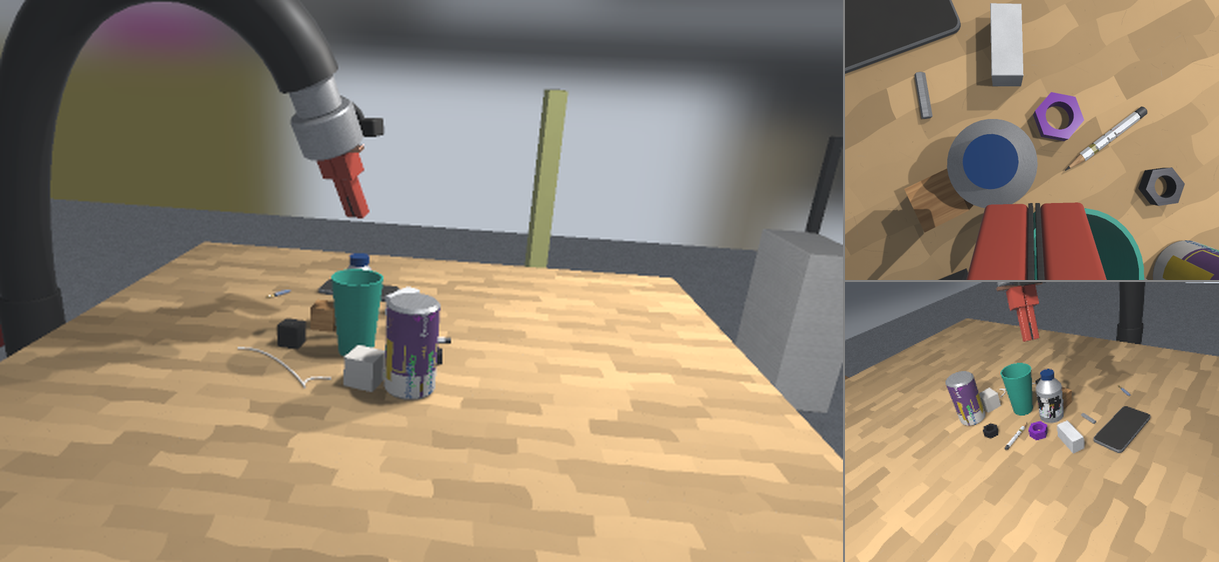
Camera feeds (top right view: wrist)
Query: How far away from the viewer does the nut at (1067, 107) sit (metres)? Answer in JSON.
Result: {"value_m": 0.292}
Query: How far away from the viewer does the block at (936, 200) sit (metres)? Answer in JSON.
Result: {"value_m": 0.251}
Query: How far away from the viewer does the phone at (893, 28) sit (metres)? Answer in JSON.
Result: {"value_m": 0.290}
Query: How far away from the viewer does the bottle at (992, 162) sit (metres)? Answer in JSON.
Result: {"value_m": 0.175}
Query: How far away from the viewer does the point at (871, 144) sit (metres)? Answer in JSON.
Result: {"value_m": 0.287}
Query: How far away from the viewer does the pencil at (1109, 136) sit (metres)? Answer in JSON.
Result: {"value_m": 0.298}
